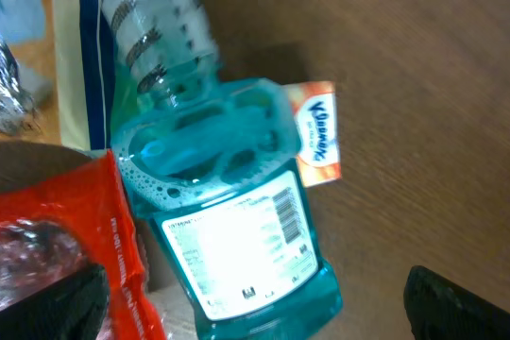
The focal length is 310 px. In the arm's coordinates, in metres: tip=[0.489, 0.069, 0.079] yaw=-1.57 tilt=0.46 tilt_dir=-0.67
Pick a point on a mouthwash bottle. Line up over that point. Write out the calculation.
Mouthwash bottle: at (206, 142)
Going straight down, the gripper lands at: (232, 249)
Offset right in the image ≈ -0.011 m
Offset up in the image ≈ 0.043 m
Image right, in the arm's axes = (cos(yaw), sin(yaw)) = (cos(-1.57), sin(-1.57)) = (0.001, -1.000)
Image up, in the arm's axes = (-sin(yaw), cos(yaw)) = (1.000, 0.001)
Move = offset right × image right + offset up × image up = -0.011 × (0.001, -1.000) + 0.043 × (1.000, 0.001) = (0.043, 0.011) m
Goal = tip + move = (0.489, 0.069) + (0.043, 0.011) = (0.532, 0.080) m
Length of the move = √(0.043² + 0.011²) = 0.044 m
Lined up before moving (within 0.02 m)? 0.044 ≥ 0.02, so no
